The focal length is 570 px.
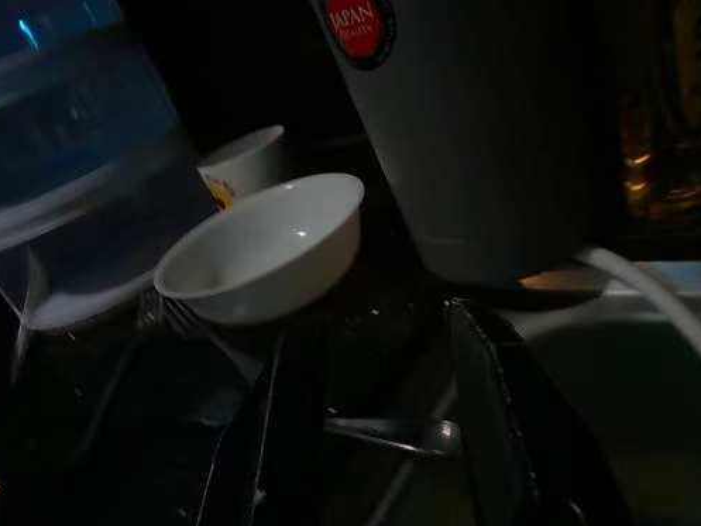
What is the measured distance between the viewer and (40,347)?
1.634 feet

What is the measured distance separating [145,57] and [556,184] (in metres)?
0.39

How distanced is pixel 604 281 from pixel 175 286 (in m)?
0.27

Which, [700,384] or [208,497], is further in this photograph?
[700,384]

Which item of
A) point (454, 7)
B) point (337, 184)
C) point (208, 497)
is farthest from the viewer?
point (337, 184)

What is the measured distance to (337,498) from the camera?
247mm

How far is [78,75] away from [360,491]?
0.40 meters

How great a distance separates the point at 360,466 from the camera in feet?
0.84

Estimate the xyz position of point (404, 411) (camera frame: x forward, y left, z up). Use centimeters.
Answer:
(27.8, -2.6, -7.1)

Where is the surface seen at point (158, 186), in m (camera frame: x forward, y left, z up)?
(0.508, 0.172, 0.069)

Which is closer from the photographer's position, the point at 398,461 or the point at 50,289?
the point at 398,461

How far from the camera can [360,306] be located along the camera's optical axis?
1.153ft

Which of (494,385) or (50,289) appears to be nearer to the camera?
(494,385)

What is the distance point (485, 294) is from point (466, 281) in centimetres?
1.8

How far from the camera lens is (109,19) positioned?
19.22 inches

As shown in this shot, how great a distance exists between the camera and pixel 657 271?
299 mm

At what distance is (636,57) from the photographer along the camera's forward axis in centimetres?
27.0

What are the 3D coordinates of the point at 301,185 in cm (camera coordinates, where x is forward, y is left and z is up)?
(44.2, 3.8, 6.1)

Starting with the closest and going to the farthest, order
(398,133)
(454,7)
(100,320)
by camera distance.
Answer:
(454,7) → (398,133) → (100,320)

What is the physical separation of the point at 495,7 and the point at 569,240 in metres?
0.13

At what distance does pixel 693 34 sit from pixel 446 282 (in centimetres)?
17.4

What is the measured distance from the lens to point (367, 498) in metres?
0.25

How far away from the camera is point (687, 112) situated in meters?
0.28
